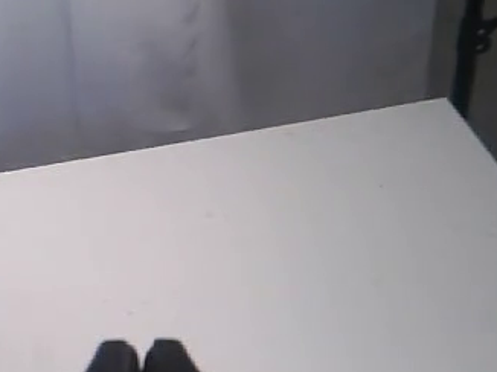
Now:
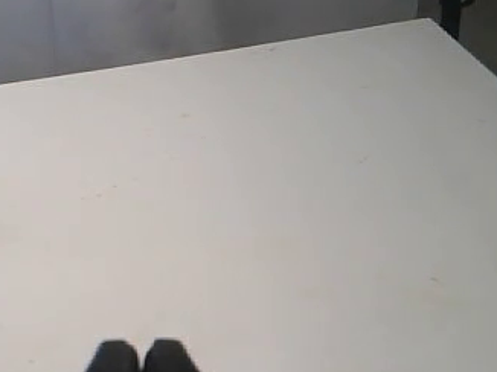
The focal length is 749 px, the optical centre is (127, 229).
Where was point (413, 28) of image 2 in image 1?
[428, 110]
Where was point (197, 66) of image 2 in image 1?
[218, 151]
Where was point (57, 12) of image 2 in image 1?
[78, 78]
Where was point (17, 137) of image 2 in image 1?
[49, 238]
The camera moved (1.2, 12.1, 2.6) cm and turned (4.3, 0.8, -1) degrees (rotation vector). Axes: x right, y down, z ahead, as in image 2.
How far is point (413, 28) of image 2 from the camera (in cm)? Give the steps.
Match in image 1: (428, 110)
Lens distortion: small
Without the rotation = (428, 110) rotated by (-4.3, -0.8, 1) degrees = (415, 173)
Shift in y = 173 - 28 = 145 px
Pixels from centre = 173 - 229 = -56 px
Depth = (focal length · move down - pixels from centre · move ahead) / shift = (749 · 12.1 - (-56) · 2.6) / 145 = (9062.9 - (-145.6)) / 145 = 9208.5 / 145 = 63.5 cm
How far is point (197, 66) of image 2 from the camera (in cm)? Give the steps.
Match in image 1: (218, 151)
Lens distortion: small
Without the rotation = (218, 151) rotated by (-4.3, -0.8, 1) degrees = (208, 209)
Shift in y = 209 - 66 = 143 px
Pixels from centre = 209 - 229 = -20 px
Depth = (focal length · move down - pixels from centre · move ahead) / shift = (749 · 12.1 - (-20) · 2.6) / 143 = (9062.9 - (-52)) / 143 = 9114.9 / 143 = 63.7 cm
